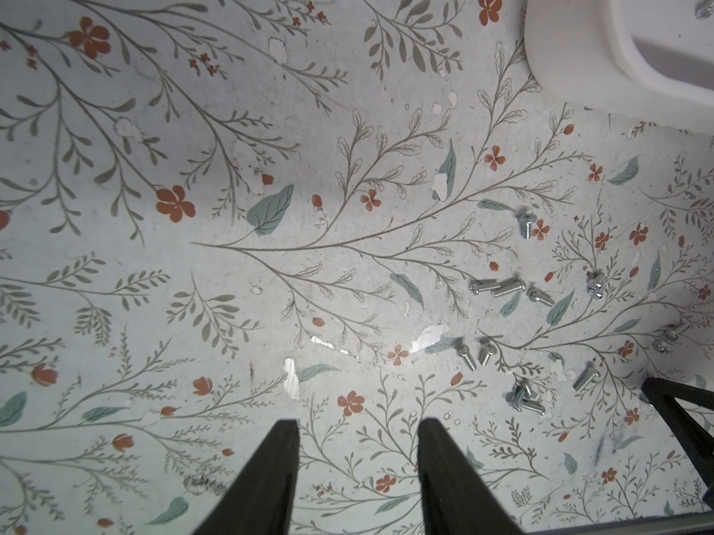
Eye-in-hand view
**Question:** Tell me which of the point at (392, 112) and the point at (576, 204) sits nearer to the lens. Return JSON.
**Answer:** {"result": "point at (392, 112)"}

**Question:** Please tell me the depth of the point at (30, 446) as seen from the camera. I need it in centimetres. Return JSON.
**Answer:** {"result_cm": 17.6}

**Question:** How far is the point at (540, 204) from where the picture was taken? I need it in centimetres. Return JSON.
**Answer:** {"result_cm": 20.4}

